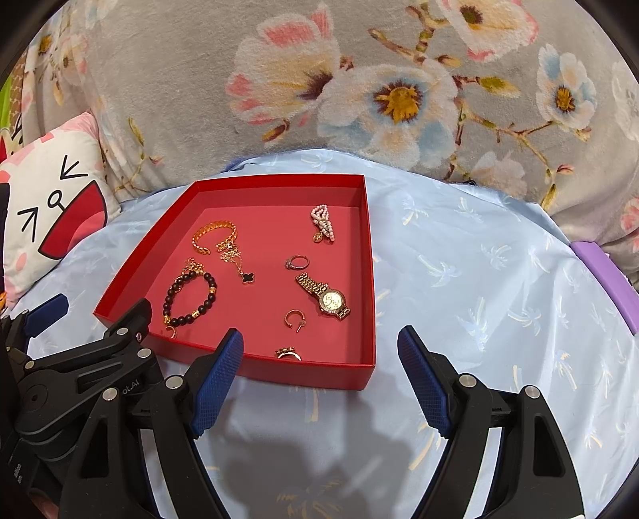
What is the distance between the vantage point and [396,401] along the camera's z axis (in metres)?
0.15

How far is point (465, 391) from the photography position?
0.06m

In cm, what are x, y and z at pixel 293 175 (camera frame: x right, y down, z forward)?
(-3.5, -11.9, 30.1)

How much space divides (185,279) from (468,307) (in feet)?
0.95

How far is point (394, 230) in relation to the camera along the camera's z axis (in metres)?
0.28

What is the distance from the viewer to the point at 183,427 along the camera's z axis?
50mm

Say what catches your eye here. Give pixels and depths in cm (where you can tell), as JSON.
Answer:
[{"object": "grey floral blanket", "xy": [360, 80], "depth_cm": 27.2}, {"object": "ring", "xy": [298, 262]}, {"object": "gold watch", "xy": [326, 296], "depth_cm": 21.0}, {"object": "gold hoop earring", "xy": [294, 318]}]

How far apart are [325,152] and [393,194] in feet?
0.43

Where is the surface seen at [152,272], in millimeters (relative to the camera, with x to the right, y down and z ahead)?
(-196, 5, 240)

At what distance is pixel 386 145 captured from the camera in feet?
1.13

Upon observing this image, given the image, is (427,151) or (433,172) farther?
(433,172)

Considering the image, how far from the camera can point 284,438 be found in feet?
0.44

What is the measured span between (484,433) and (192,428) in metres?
0.08

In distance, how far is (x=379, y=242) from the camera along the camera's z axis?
11.00 inches

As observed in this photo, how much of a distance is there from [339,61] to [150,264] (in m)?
0.36

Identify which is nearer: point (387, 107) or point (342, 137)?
point (387, 107)

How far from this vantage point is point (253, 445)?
12.9 centimetres

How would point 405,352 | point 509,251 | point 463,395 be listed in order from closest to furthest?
point 463,395 → point 405,352 → point 509,251
